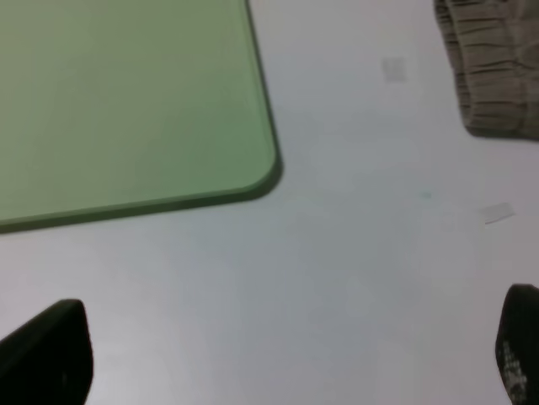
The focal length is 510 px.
1. Q: lateral offset of the tray seen at column 127, row 101 from the end effector's fingertips.
Close to 0.127 metres left.
2. How far forward, along the gripper's axis, is the tray seen at column 127, row 101 from the tips of the jaws?
0.339 metres from the fingertips.
